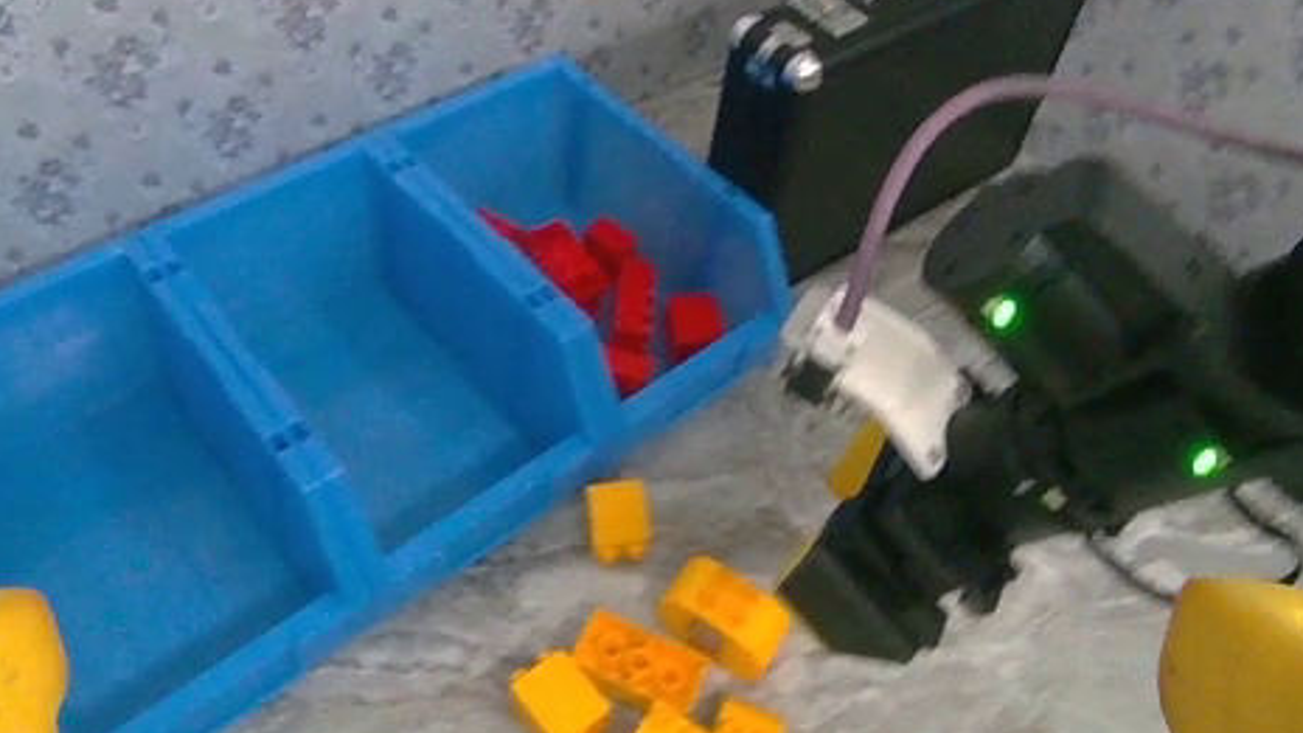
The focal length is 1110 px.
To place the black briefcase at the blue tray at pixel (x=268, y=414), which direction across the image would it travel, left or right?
Left.
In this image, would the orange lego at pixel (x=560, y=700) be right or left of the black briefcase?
Left.
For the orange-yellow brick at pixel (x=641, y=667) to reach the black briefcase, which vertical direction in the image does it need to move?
Up.
